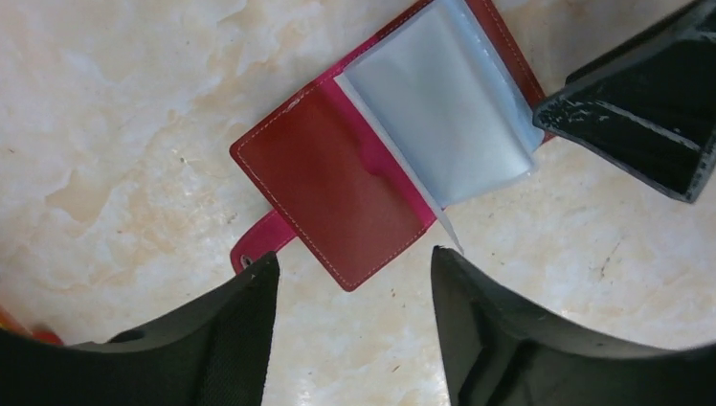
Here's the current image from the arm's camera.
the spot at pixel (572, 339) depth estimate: 7.5 centimetres.
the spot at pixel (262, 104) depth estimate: 23.3 centimetres.
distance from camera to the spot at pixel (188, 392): 6.5 centimetres.
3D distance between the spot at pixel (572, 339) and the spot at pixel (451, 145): 15.0 centimetres.
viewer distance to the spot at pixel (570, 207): 25.3 centimetres.
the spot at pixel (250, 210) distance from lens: 25.2 centimetres.
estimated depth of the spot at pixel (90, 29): 22.0 centimetres.
